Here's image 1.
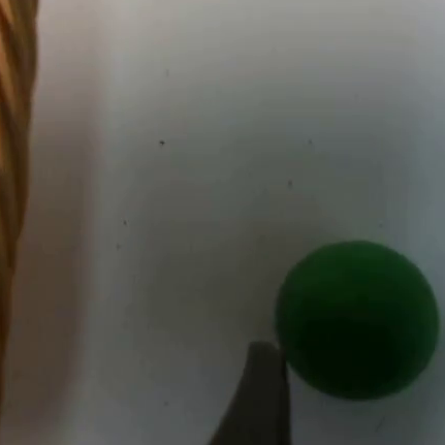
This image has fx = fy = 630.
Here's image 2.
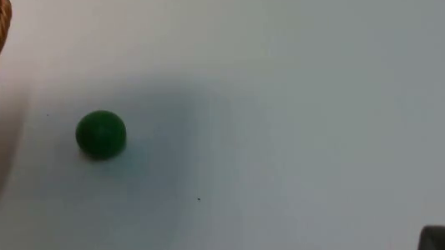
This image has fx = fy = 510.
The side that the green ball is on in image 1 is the right.
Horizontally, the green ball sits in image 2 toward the left.
